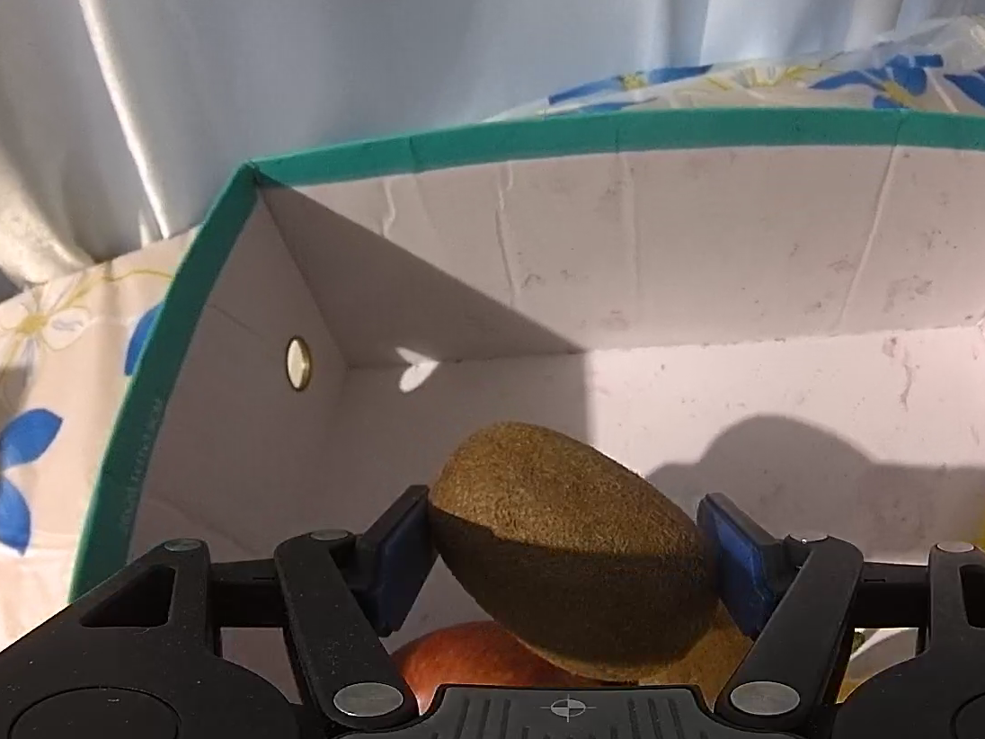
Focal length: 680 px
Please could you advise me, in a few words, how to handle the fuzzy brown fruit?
Gently, without squeezing hard.
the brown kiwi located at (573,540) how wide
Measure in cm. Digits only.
3.9
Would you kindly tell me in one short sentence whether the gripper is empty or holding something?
The gripper is holding a kiwi.
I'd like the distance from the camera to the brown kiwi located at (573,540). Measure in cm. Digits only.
11.8
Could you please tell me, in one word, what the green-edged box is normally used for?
Storage
